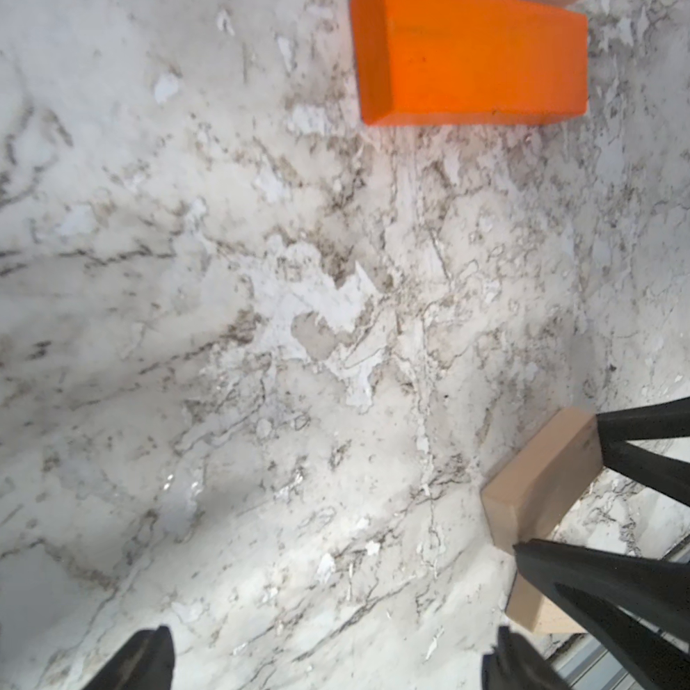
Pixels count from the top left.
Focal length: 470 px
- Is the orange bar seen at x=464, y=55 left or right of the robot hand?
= right
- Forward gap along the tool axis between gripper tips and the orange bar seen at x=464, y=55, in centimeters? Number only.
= 8.9
